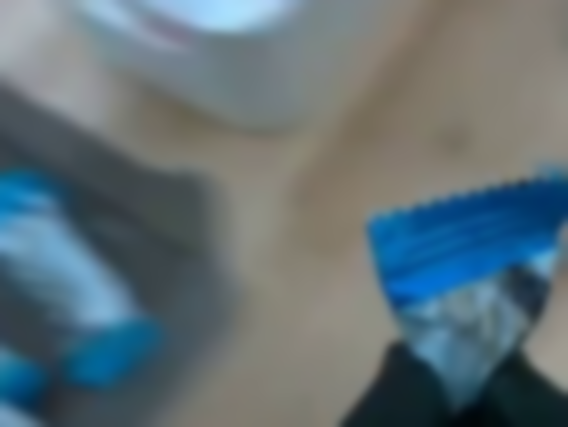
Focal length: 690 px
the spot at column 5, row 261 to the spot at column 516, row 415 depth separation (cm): 23.0
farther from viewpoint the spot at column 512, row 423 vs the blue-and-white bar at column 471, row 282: blue-and-white bar at column 471, row 282
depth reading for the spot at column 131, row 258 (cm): 30.8
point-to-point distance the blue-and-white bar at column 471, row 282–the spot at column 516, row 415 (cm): 2.4
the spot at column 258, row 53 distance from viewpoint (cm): 26.5
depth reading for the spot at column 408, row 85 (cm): 33.1
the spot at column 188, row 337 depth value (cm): 28.9
